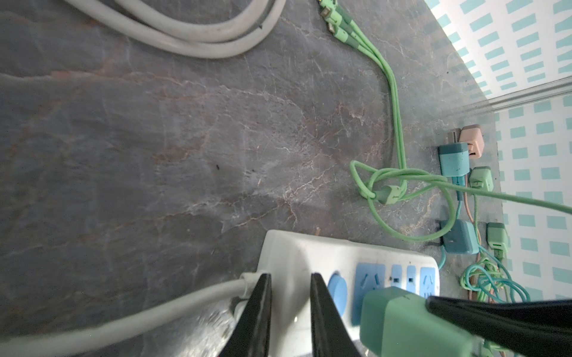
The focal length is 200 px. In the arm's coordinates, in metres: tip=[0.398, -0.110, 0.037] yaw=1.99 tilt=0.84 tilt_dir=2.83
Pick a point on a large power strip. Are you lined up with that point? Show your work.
Large power strip: at (295, 255)
Going straight down, the gripper lands at: (287, 287)
Gap right in the picture ≈ 0.003 m
Gap up in the picture ≈ 0.013 m
Picture right, in the arm's axes = (cos(yaw), sin(yaw)) = (cos(1.99), sin(1.99)) = (-0.407, 0.913)
Picture up, in the arm's axes = (-sin(yaw), cos(yaw)) = (-0.913, -0.407)
Move = gap right × picture right + gap up × picture up = 0.003 × (-0.407, 0.913) + 0.013 × (-0.913, -0.407) = (-0.013, -0.003) m
New position = tip + move = (0.398, -0.110) + (-0.013, -0.003) = (0.385, -0.113) m
Distance to move = √((-0.013)² + (-0.003)²) = 0.013 m
Lined up (within 0.02 m)? 0.013 < 0.02, so yes
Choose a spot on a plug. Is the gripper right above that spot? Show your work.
Plug: at (471, 134)
Going straight down, the gripper lands at: (287, 287)
Gap right in the picture ≈ 0.402 m
Gap up in the picture ≈ 0.140 m
Picture right, in the arm's axes = (cos(yaw), sin(yaw)) = (cos(1.99), sin(1.99)) = (-0.407, 0.913)
Picture up, in the arm's axes = (-sin(yaw), cos(yaw)) = (-0.913, -0.407)
Move = gap right × picture right + gap up × picture up = 0.402 × (-0.407, 0.913) + 0.140 × (-0.913, -0.407) = (-0.291, 0.310) m
New position = tip + move = (0.398, -0.110) + (-0.291, 0.310) = (0.107, 0.200) m
Distance to move = √((-0.291)² + 0.310²) = 0.425 m
Lined up (within 0.02 m)? 0.425 ≥ 0.02, so no
